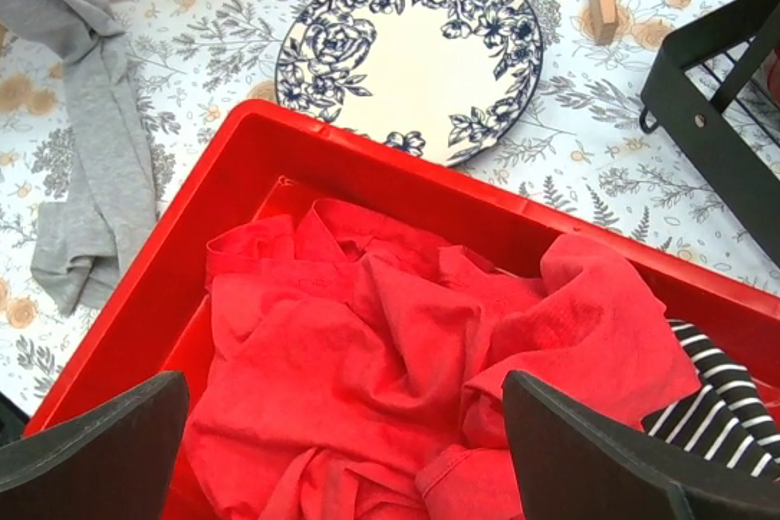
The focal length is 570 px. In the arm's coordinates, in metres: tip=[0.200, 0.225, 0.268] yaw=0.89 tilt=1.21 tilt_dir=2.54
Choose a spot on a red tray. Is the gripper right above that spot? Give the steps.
Red tray: pixel (272, 158)
Spot straight below the gripper: (411, 446)
Error right in the image ≈ -0.106 m
Error up in the image ≈ 0.228 m
Image right, in the arm's axes = (cos(yaw), sin(yaw)) = (cos(0.89), sin(0.89)) = (0.629, 0.777)
Image up, in the arm's axes = (-sin(yaw), cos(yaw)) = (-0.777, 0.629)
Move = error right × image right + error up × image up = -0.106 × (0.629, 0.777) + 0.228 × (-0.777, 0.629) = (-0.244, 0.061) m
Goal = tip + move = (0.200, 0.225) + (-0.244, 0.061) = (-0.044, 0.286) m
Distance to move = √((-0.244)² + 0.061²) = 0.252 m
Lined up (within 0.02 m)? 0.252 ≥ 0.02, so no
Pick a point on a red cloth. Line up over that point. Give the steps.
Red cloth: pixel (345, 441)
Spot straight below the gripper: (411, 446)
Error right in the image ≈ -0.036 m
Error up in the image ≈ 0.004 m
Image right, in the arm's axes = (cos(yaw), sin(yaw)) = (cos(0.89), sin(0.89)) = (0.629, 0.777)
Image up, in the arm's axes = (-sin(yaw), cos(yaw)) = (-0.777, 0.629)
Move = error right × image right + error up × image up = -0.036 × (0.629, 0.777) + 0.004 × (-0.777, 0.629) = (-0.026, -0.025) m
Goal = tip + move = (0.200, 0.225) + (-0.026, -0.025) = (0.174, 0.200) m
Distance to move = √((-0.026)² + (-0.025)²) = 0.036 m
Lined up already (within 0.02 m)? 0.036 ≥ 0.02, so no
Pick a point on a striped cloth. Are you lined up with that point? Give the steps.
Striped cloth: pixel (723, 424)
Spot straight below the gripper: (411, 446)
Error right in the image ≈ 0.149 m
Error up in the image ≈ 0.006 m
Image right, in the arm's axes = (cos(yaw), sin(yaw)) = (cos(0.89), sin(0.89)) = (0.629, 0.777)
Image up, in the arm's axes = (-sin(yaw), cos(yaw)) = (-0.777, 0.629)
Move = error right × image right + error up × image up = 0.149 × (0.629, 0.777) + 0.006 × (-0.777, 0.629) = (0.089, 0.120) m
Goal = tip + move = (0.200, 0.225) + (0.089, 0.120) = (0.289, 0.345) m
Distance to move = √(0.089² + 0.120²) = 0.149 m
Lined up (within 0.02 m)? 0.149 ≥ 0.02, so no
